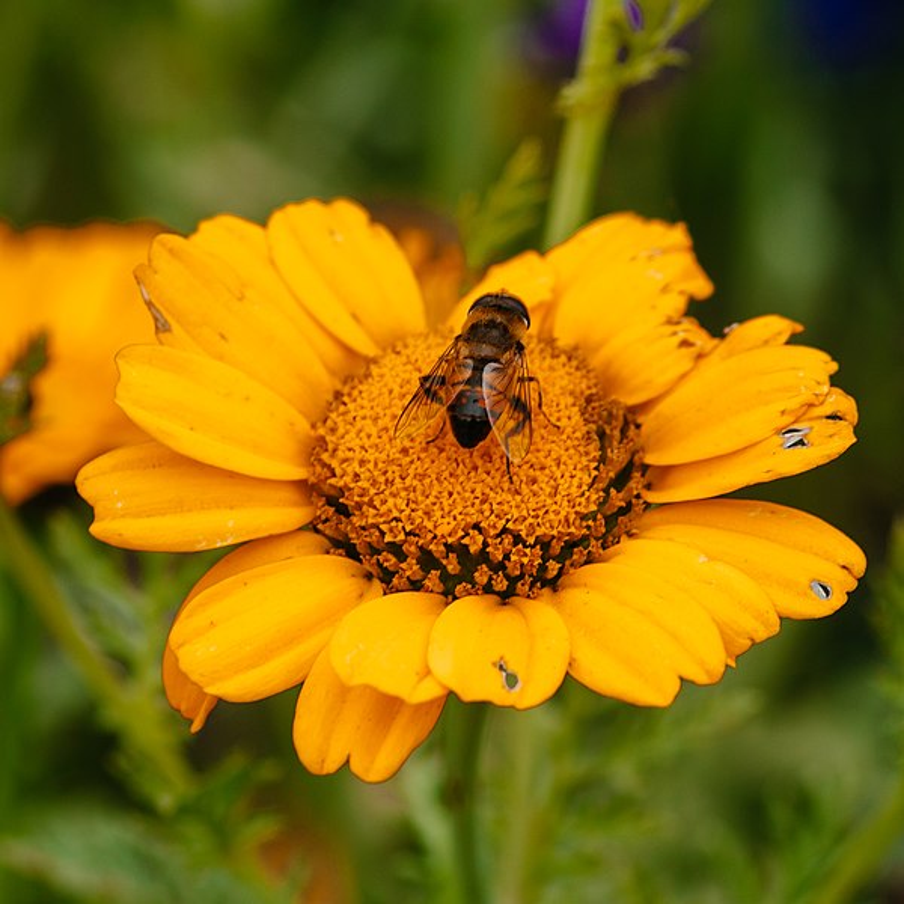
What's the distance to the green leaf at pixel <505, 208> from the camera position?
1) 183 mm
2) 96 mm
1
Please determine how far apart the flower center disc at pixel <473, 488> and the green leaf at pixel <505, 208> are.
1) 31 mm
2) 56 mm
1
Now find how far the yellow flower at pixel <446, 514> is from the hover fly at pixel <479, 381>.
10 mm
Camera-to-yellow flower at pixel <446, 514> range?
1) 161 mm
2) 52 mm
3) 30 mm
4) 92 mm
1
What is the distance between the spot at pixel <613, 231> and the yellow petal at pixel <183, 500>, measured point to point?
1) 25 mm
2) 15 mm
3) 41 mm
3
